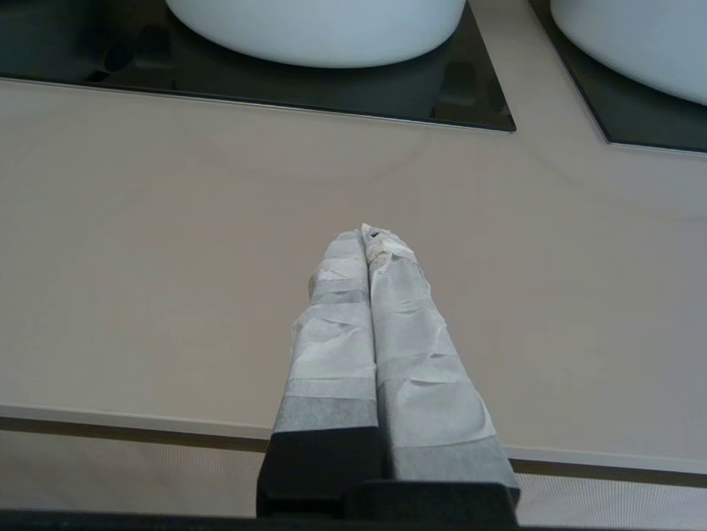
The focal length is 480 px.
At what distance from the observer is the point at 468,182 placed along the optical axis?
1.182ft

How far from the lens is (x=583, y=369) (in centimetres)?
26.8

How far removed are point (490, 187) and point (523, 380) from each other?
156mm

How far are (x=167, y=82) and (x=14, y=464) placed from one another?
31.3 cm

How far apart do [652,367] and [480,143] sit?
8.18 inches

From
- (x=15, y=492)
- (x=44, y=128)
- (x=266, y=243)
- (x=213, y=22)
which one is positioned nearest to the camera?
(x=15, y=492)

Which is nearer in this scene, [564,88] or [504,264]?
[504,264]

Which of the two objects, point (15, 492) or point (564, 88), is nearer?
point (15, 492)

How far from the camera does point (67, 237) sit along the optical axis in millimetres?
286

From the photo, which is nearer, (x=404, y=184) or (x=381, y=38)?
(x=404, y=184)

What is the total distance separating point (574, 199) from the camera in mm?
361

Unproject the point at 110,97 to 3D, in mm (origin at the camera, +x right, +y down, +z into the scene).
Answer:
(-202, -139, 381)

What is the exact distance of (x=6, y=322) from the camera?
0.803ft

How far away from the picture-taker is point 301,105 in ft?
1.309

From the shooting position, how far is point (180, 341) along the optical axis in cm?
25.0

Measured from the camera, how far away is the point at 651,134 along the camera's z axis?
424 millimetres

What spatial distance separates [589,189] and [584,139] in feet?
0.225

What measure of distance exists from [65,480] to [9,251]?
142 millimetres

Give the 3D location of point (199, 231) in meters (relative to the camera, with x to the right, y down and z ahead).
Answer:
(-0.099, -0.022, 0.301)

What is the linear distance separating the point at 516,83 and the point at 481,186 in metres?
0.165

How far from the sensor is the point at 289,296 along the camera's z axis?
0.276 m

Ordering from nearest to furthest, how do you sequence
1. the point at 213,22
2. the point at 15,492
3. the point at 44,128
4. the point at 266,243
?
the point at 15,492 < the point at 266,243 < the point at 44,128 < the point at 213,22

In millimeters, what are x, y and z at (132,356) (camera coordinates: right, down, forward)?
(-116, 47, 241)
